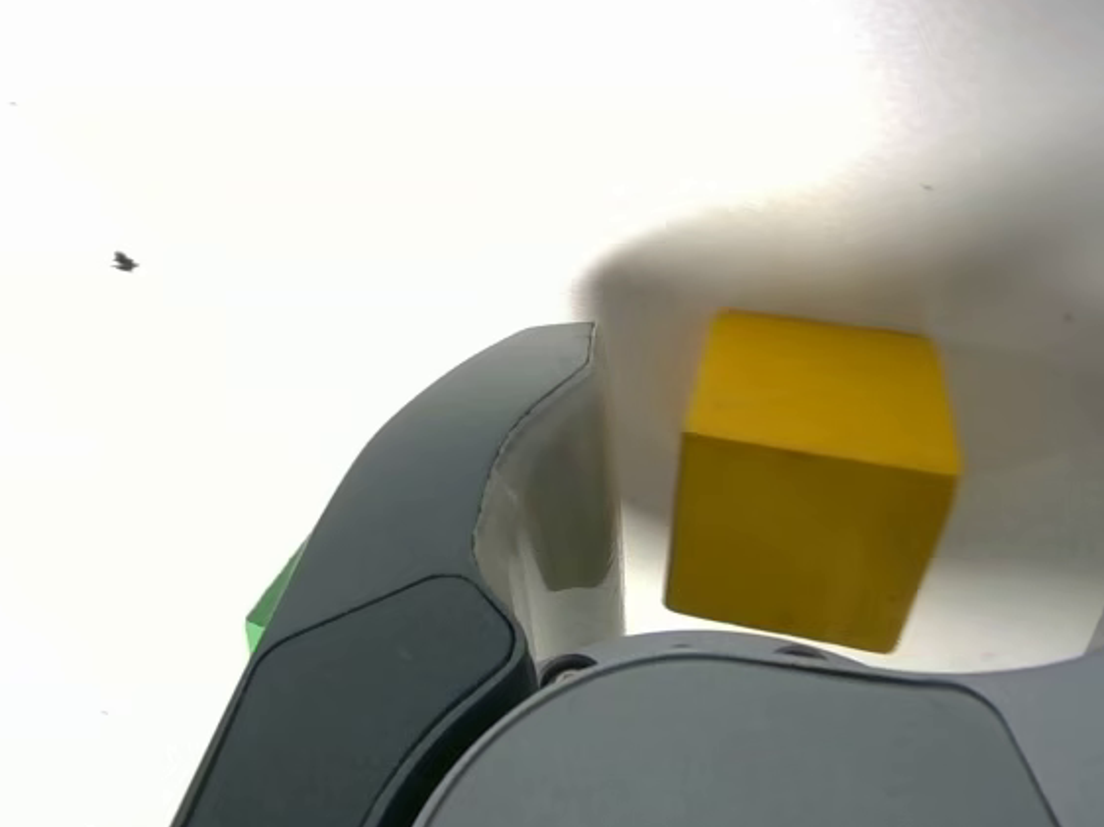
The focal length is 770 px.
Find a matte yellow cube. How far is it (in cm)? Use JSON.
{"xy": [820, 439], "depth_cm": 11.3}
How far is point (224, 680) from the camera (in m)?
0.275
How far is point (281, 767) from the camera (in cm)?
6.1
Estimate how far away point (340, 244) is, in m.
0.157
